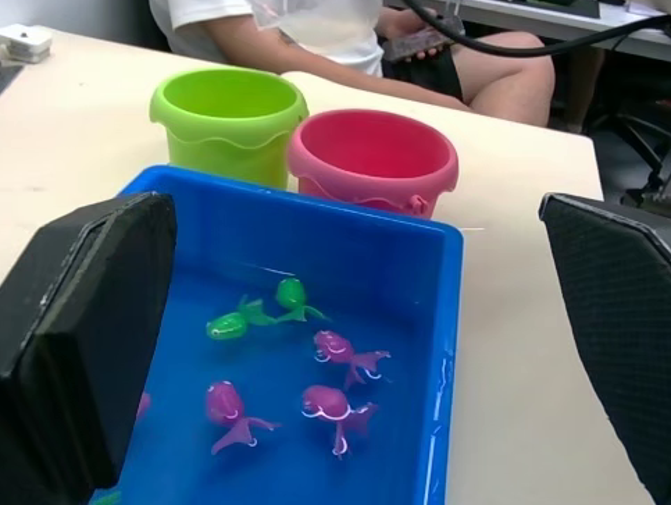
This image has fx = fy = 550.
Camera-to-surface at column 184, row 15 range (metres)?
0.764 metres
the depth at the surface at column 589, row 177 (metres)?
0.531 metres
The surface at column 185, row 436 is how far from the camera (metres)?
0.250 metres
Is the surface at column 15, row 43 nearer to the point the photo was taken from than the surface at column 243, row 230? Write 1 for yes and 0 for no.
0
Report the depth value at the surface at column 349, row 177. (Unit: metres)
0.316 metres
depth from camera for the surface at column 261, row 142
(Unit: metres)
0.366 metres
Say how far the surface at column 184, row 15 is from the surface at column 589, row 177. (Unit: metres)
0.587 metres
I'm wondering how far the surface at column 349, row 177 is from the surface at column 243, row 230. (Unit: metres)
0.069 metres
